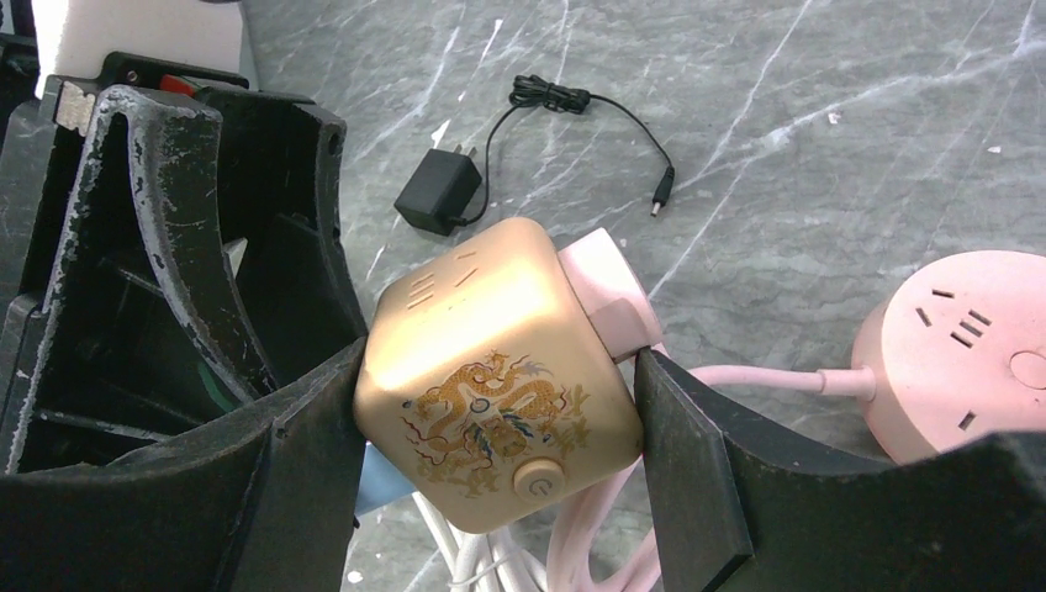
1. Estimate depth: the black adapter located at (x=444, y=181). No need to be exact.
338 mm
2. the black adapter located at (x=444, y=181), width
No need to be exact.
40 mm
